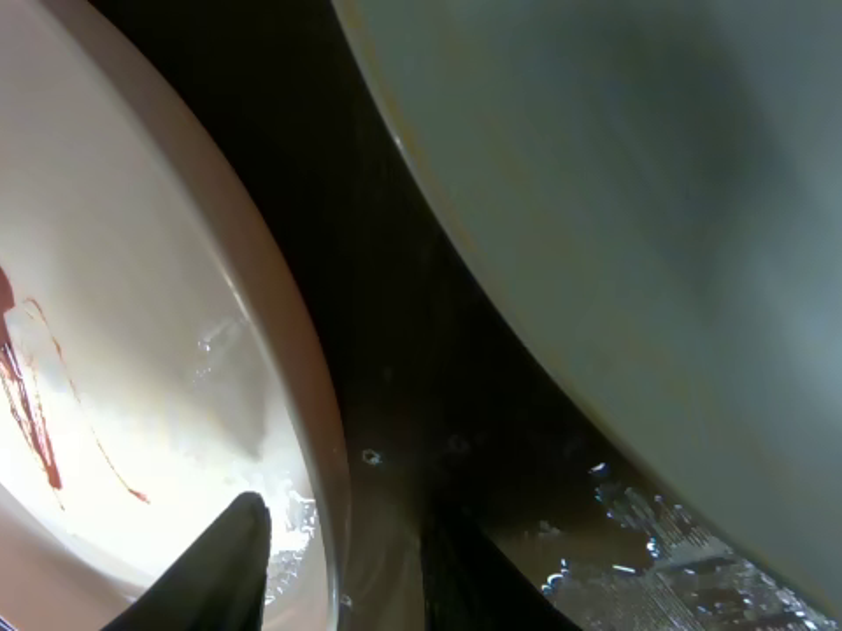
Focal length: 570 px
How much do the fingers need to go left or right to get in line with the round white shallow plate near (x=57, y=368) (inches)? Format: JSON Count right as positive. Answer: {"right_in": -2.5}
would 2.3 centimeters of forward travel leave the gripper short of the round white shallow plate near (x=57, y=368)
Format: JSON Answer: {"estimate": true}
